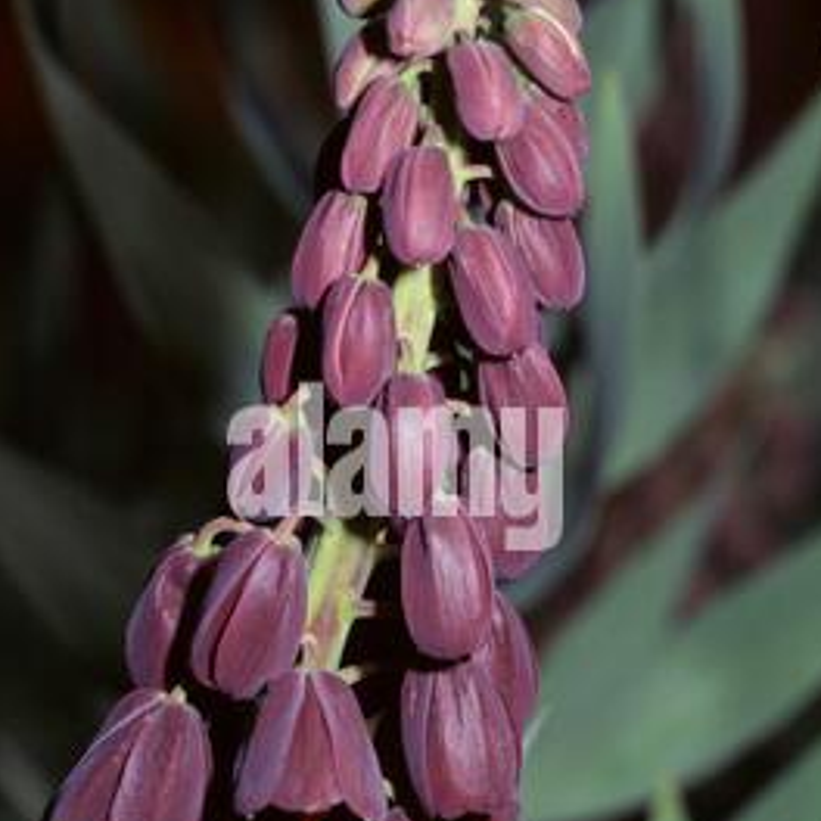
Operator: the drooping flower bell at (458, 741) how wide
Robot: 0.014 metres.
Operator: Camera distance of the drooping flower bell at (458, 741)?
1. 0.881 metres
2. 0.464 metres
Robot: 2. 0.464 metres
